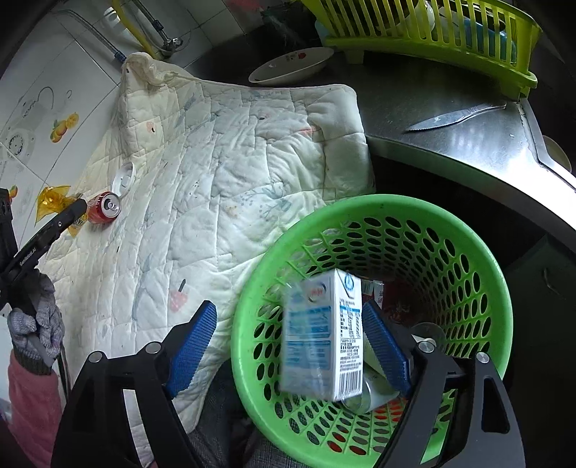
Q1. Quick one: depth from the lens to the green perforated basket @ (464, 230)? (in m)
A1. Roughly 0.157 m

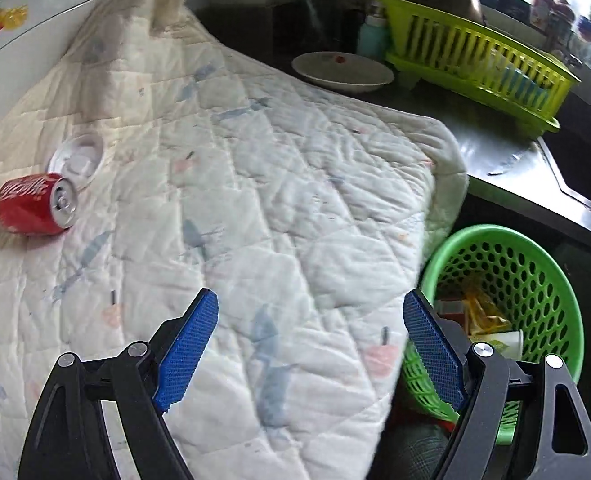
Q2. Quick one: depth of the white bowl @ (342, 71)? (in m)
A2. Roughly 0.462 m

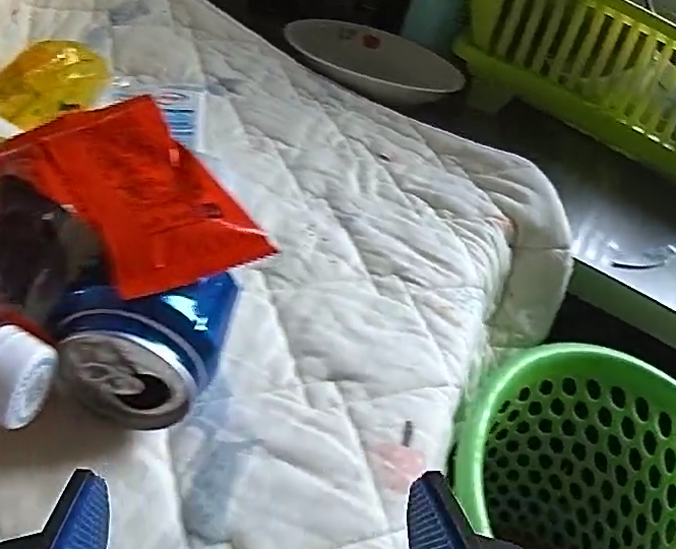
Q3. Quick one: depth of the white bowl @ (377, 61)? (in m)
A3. Roughly 0.657 m

